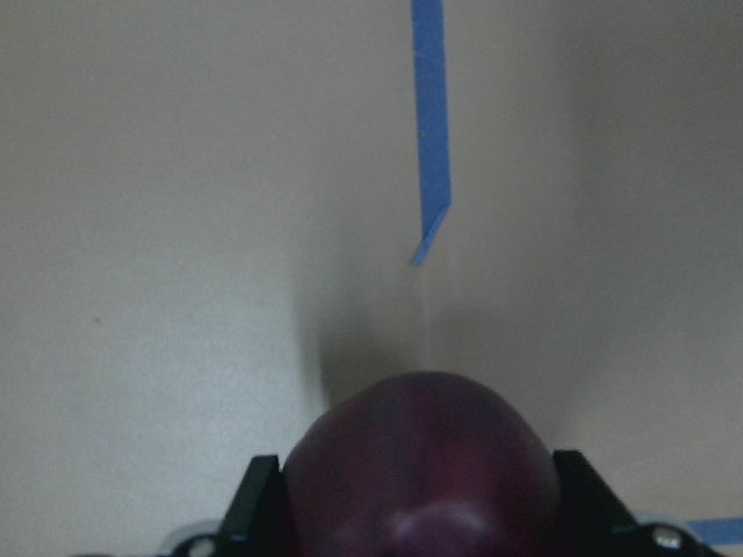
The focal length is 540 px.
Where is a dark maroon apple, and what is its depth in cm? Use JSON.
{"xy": [424, 467], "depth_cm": 12.0}
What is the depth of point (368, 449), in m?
0.126
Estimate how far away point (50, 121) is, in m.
0.174
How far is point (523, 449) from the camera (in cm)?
13.0
